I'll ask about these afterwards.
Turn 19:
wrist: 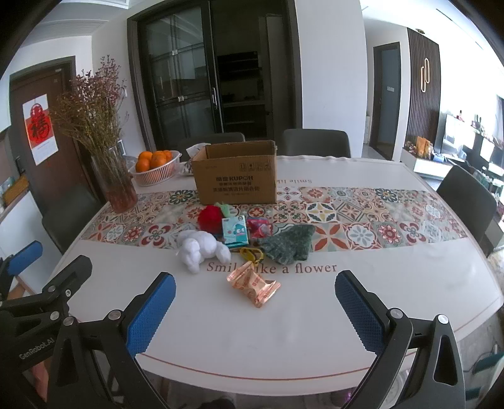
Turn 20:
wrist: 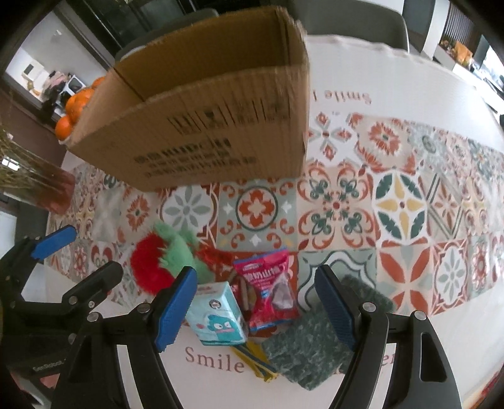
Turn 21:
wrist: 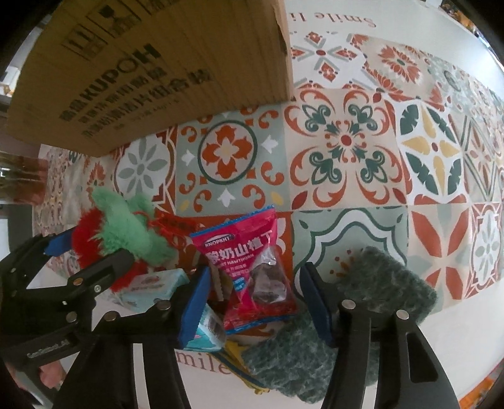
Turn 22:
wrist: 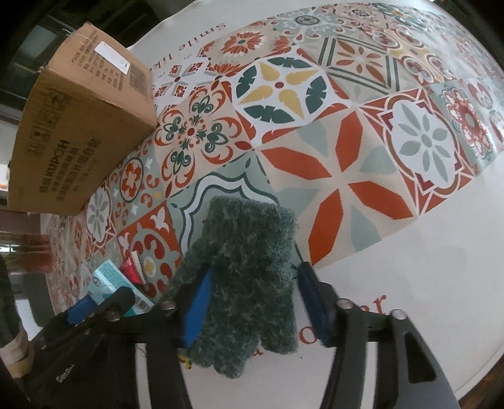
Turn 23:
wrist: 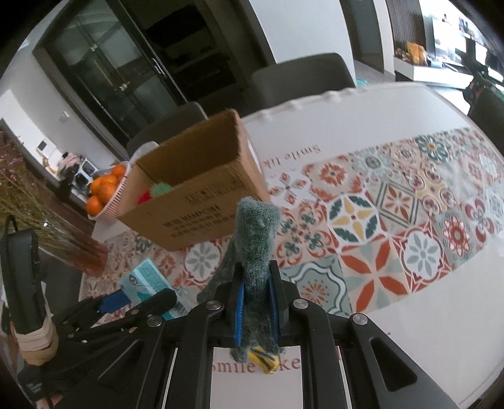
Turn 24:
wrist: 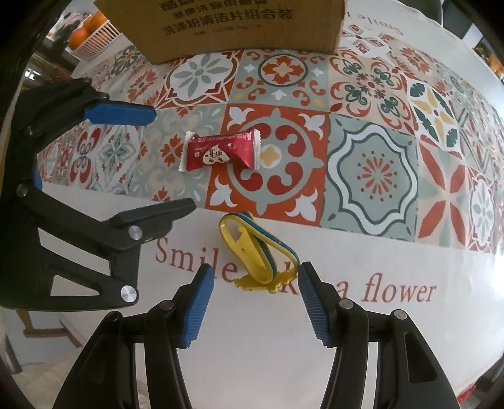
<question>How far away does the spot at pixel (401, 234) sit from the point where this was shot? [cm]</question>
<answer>12.9 cm</answer>
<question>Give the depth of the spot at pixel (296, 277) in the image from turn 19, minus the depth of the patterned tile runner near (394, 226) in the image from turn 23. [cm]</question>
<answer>11.9 cm</answer>
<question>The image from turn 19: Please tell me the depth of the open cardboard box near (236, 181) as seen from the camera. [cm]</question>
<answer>52.4 cm</answer>
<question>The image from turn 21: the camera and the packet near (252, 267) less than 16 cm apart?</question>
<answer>yes</answer>
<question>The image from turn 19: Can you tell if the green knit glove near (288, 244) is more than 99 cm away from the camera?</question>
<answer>no</answer>
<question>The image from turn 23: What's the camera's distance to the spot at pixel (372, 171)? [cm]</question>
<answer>31.1 cm</answer>
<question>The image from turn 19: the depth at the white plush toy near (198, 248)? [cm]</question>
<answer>38.3 cm</answer>
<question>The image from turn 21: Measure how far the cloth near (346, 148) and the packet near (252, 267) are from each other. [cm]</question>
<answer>10.5 cm</answer>
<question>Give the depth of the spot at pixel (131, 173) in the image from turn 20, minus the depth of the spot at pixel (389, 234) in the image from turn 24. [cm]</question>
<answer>6.1 cm</answer>
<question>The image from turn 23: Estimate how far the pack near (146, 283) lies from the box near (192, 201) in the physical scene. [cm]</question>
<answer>13.7 cm</answer>
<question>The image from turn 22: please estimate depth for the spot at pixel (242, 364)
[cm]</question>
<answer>10.2 cm</answer>
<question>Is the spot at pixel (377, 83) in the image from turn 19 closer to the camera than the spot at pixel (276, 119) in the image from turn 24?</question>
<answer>no</answer>
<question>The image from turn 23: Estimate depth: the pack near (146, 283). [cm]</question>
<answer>14.3 cm</answer>
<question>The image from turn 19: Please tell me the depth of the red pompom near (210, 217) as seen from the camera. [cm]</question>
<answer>44.9 cm</answer>
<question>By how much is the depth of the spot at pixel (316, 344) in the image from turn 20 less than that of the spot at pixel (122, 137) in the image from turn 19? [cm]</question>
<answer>148.2 cm</answer>
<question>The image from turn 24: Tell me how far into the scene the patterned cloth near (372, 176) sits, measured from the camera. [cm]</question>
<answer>13.5 cm</answer>
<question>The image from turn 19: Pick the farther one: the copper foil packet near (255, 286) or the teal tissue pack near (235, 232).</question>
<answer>the teal tissue pack</answer>
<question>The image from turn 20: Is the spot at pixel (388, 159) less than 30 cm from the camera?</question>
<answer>yes</answer>
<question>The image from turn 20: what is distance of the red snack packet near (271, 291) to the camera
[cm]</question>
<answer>17.2 cm</answer>
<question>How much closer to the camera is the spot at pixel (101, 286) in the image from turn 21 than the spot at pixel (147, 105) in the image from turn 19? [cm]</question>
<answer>143.2 cm</answer>
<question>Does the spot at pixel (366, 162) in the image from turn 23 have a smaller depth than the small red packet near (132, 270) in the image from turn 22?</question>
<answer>no</answer>
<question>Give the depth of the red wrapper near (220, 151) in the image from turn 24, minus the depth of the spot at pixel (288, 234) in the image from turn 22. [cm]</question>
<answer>4.2 cm</answer>
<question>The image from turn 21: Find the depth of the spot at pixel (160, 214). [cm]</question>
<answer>15.3 cm</answer>
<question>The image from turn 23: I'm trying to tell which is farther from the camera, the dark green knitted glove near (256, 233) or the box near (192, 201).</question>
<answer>the box</answer>
